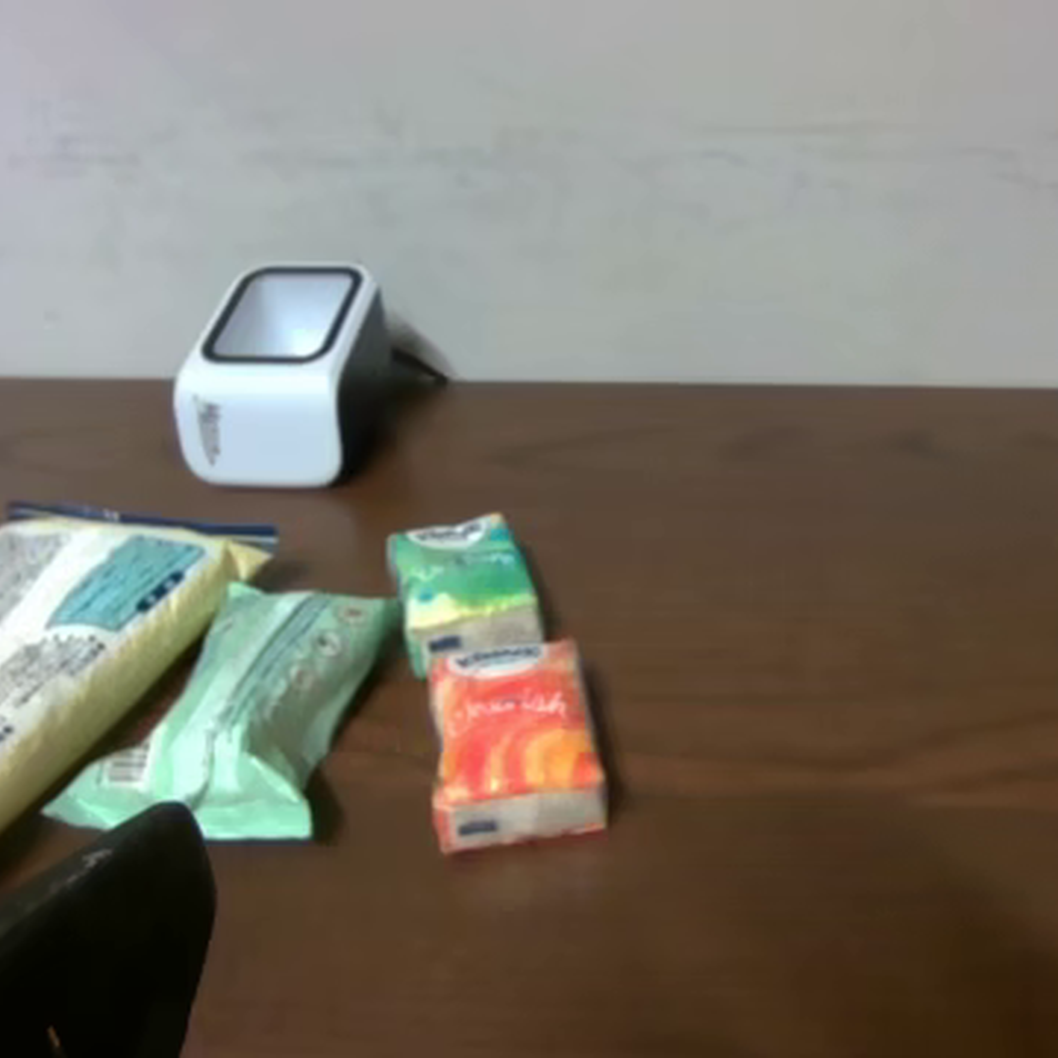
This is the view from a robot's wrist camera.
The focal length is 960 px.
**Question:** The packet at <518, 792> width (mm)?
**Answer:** I'd put it at 46 millimetres.

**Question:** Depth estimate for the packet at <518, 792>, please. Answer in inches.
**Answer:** I'd estimate 11.3 inches.

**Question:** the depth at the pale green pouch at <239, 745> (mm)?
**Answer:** Roughly 292 millimetres.

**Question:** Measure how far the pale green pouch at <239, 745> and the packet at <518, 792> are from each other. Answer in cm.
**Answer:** It comes to 8.8 centimetres.

